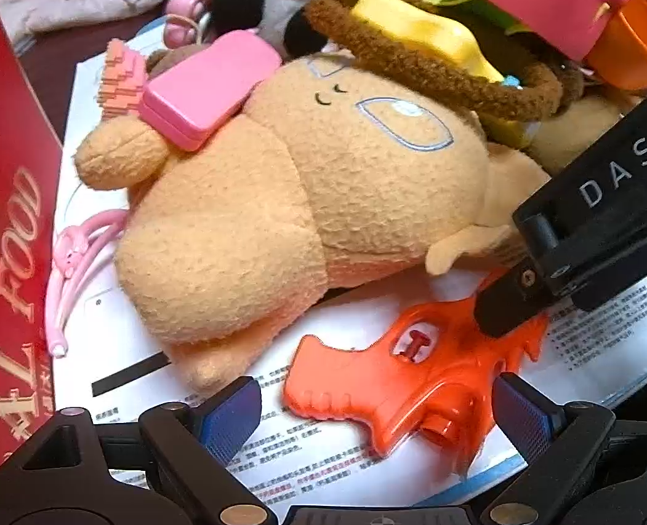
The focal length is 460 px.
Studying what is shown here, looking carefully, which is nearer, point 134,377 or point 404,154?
point 404,154

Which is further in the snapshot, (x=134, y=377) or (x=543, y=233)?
(x=134, y=377)

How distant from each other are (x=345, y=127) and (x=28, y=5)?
2.751 feet

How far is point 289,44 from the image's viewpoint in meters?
0.248

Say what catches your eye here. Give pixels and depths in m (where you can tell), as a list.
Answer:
- tan plush (299, 212): 0.168 m
- printed sheet (638, 341): 0.190 m
- orange water pistol (410, 378)

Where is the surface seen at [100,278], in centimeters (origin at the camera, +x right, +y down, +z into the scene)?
(-14.3, 1.0, 27.1)

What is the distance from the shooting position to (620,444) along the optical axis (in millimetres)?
75

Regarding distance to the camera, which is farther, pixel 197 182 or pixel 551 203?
pixel 197 182

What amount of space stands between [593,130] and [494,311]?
0.161 meters

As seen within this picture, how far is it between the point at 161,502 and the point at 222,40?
205 millimetres

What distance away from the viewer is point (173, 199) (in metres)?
0.180

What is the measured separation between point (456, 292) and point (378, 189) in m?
0.085

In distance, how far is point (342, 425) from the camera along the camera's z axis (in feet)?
0.641

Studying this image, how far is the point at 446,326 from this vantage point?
198mm

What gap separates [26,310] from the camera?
237mm

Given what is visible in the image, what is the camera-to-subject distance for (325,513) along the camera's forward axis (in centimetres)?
6.2

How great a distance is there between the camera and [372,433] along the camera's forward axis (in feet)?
0.579

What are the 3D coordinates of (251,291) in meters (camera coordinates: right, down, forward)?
(-0.023, 0.009, 0.148)
